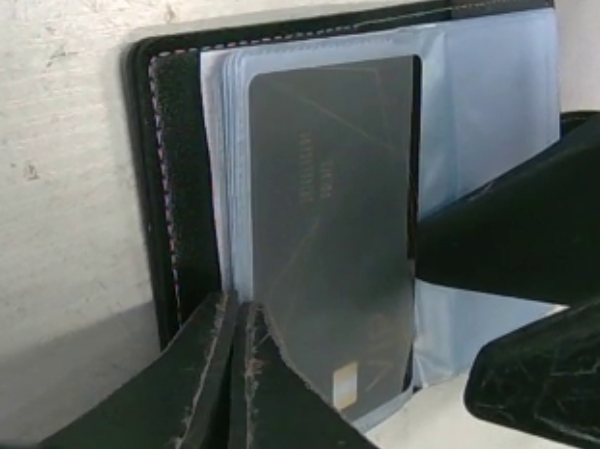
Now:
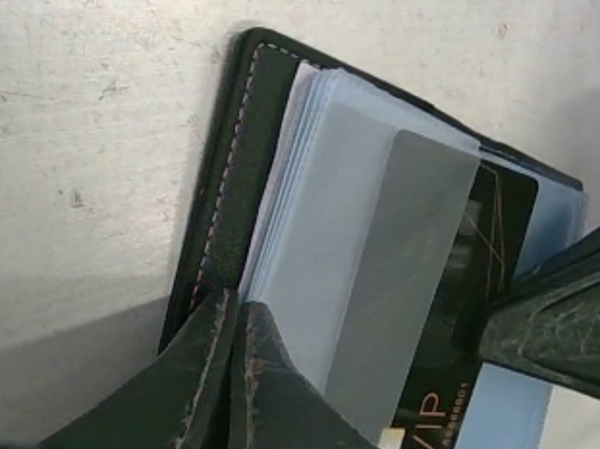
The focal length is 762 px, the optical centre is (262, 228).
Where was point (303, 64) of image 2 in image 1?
moved
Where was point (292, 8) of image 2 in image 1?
out of view
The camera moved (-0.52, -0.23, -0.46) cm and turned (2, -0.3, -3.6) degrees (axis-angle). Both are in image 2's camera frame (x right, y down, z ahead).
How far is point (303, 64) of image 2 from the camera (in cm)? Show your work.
Match in image 1: it moved, so can't triangulate
Estimated depth ≈ 15.5 cm
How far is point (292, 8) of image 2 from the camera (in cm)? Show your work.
Match in image 1: out of view, so can't triangulate
Estimated depth ≈ 15.8 cm
